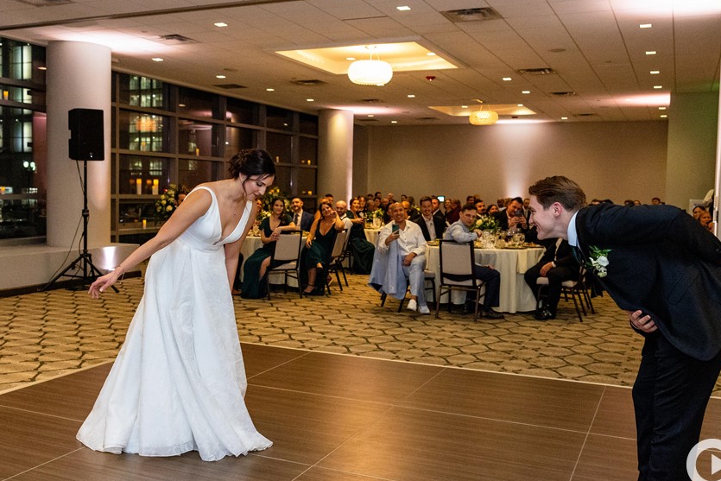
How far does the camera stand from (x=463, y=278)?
8.85 metres

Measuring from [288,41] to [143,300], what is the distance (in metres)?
7.69

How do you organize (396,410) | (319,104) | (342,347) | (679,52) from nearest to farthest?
(396,410) → (342,347) → (679,52) → (319,104)

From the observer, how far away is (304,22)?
31.8 feet

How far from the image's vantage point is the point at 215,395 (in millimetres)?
4022

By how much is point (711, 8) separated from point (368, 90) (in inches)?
330

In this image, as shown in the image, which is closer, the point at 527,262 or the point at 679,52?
the point at 527,262

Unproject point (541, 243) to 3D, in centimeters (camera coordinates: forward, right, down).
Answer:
(1016, 242, 3)

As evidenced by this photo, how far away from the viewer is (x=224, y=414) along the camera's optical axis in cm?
406

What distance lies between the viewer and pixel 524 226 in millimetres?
11107

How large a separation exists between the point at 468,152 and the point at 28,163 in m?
14.8

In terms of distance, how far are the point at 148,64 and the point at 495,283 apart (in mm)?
7521

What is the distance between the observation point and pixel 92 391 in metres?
5.26

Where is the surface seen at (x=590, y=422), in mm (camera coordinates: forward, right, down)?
(4835, 1457, 1157)

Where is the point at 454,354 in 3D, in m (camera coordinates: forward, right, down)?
(6.91, 0.86, 1.04)

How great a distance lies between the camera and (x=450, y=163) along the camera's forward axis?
78.8 feet

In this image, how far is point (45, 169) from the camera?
12.2 metres

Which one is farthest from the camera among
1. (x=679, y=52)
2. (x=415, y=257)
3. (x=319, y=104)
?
(x=319, y=104)

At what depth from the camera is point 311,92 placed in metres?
16.8

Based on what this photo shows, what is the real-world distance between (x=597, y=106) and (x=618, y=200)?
4514 millimetres

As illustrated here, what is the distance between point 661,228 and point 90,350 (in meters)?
5.42

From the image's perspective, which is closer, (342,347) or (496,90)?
(342,347)

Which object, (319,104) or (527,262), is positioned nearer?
(527,262)
